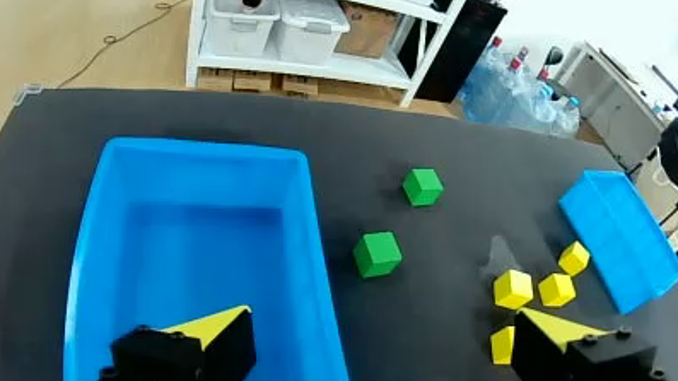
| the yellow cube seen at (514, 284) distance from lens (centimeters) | 34.5 |
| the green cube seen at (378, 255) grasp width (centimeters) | 4.2 |
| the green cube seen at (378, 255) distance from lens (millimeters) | 312 |
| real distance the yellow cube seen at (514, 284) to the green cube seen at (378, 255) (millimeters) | 151 |
